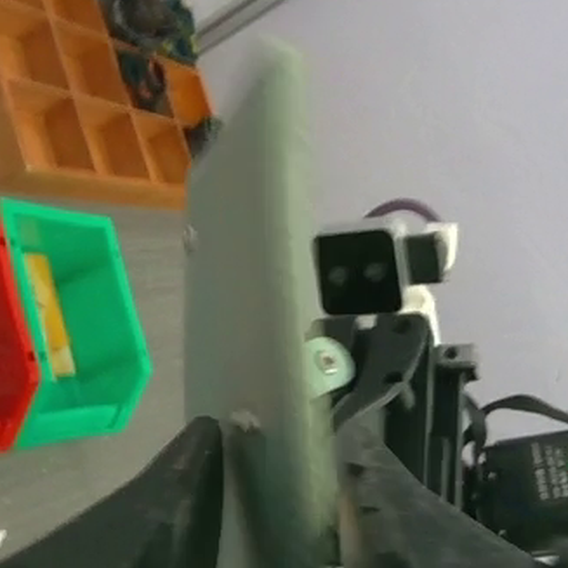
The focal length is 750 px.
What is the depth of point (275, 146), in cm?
12.9
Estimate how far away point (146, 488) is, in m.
0.103
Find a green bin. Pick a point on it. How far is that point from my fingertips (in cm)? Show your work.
Where the fingertips would meet: pixel (275, 430), depth ≈ 14.9 cm
Green bin: pixel (56, 235), depth ≈ 62.3 cm
Forward = object depth - fingertip depth = 62.3 - 14.9 = 47.4 cm
Right of the fingertips ≈ -18.9 cm
Down from the fingertips ≈ -10.5 cm
Total distance = √(forward² + right² + down²) = √(47.4² + (-18.9)² + (-10.5)²) = 52.1 cm
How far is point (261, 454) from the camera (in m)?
0.135
